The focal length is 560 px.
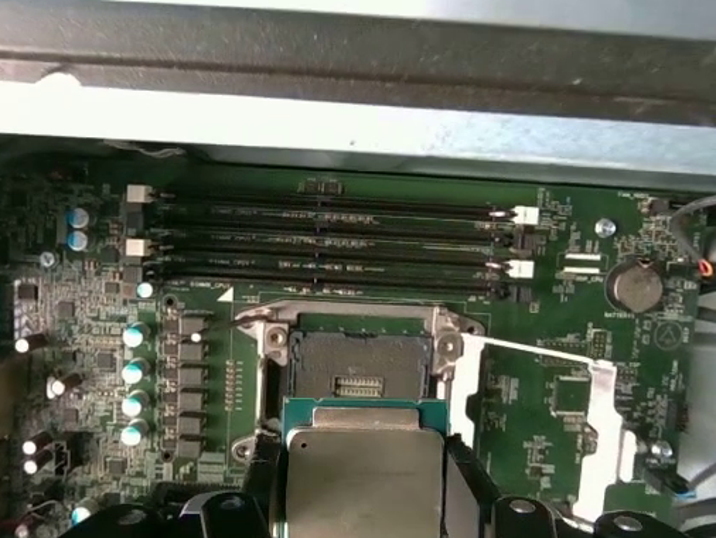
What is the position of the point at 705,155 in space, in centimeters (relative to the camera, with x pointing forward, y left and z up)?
(8.3, -5.1, 1.7)

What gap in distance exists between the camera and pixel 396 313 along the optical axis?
23.5cm

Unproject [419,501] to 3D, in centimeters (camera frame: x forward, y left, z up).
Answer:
(15.0, -1.6, -6.2)

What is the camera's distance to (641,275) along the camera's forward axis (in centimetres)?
23.5

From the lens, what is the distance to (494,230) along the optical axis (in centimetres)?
23.1

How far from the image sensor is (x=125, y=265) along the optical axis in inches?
8.75

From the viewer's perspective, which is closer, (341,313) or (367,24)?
(367,24)

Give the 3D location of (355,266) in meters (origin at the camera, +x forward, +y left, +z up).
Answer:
(0.231, 0.001, 0.001)

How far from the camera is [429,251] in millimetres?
232

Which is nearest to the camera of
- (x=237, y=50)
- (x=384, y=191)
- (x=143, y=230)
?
(x=237, y=50)

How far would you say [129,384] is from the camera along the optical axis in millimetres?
231

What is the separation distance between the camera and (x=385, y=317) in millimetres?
235

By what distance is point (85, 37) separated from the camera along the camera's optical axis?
75mm

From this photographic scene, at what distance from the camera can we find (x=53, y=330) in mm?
227

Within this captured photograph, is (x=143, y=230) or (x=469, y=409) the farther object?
(x=469, y=409)

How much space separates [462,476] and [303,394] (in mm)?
110

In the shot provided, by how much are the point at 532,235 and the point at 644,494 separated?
13.1 cm

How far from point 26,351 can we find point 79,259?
42 millimetres

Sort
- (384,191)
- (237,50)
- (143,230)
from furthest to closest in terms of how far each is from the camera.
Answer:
(384,191), (143,230), (237,50)

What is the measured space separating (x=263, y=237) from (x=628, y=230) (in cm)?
15.3

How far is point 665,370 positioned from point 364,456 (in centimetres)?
16.4

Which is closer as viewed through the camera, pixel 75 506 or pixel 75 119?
pixel 75 119

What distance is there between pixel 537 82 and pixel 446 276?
0.157 meters
